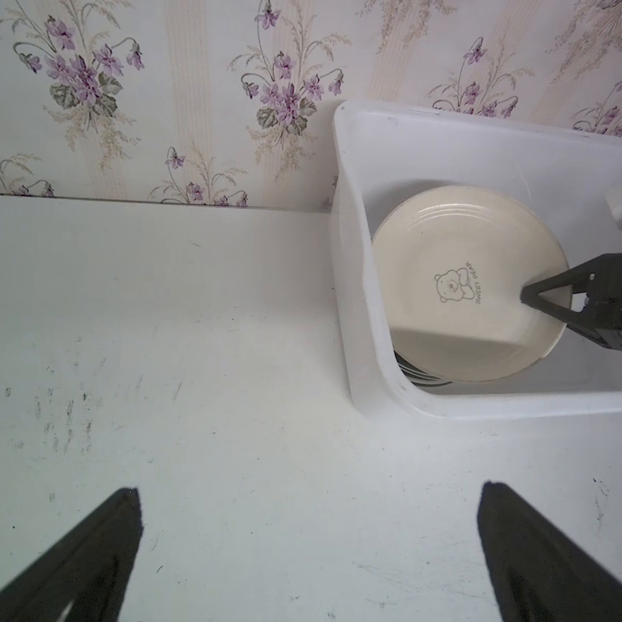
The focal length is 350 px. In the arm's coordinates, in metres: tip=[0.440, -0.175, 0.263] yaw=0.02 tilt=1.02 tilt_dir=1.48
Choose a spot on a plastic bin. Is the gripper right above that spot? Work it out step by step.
Plastic bin: at (408, 150)
Where the gripper would land: (260, 525)
Gap right in the image ~ 0.143 m
Gap up in the image ~ 0.352 m
Image right, in the arm's axes = (cos(yaw), sin(yaw)) = (cos(0.02), sin(0.02)) = (1.000, 0.020)
Image up, in the arm's axes = (-sin(yaw), cos(yaw)) = (-0.020, 1.000)
Move = gap right * image right + gap up * image up = 0.143 * (1.000, 0.020) + 0.352 * (-0.020, 1.000) = (0.136, 0.355) m
New position = tip + move = (0.440, -0.175) + (0.136, 0.355) = (0.576, 0.180) m
Length of the move = sqrt(0.136**2 + 0.355**2) = 0.380 m
Lined up (within 0.02 m)? 0.380 >= 0.02, so no
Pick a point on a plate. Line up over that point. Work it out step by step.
Plate: at (463, 244)
Where the gripper would land: (260, 525)
Gap right in the image ~ 0.214 m
Gap up in the image ~ 0.261 m
Image right, in the arm's axes = (cos(yaw), sin(yaw)) = (cos(0.02), sin(0.02)) = (1.000, 0.020)
Image up, in the arm's axes = (-sin(yaw), cos(yaw)) = (-0.020, 1.000)
Move = gap right * image right + gap up * image up = 0.214 * (1.000, 0.020) + 0.261 * (-0.020, 1.000) = (0.209, 0.265) m
New position = tip + move = (0.440, -0.175) + (0.209, 0.265) = (0.649, 0.090) m
Length of the move = sqrt(0.209**2 + 0.265**2) = 0.337 m
Lined up to begin with (within 0.02 m)? 0.337 >= 0.02, so no
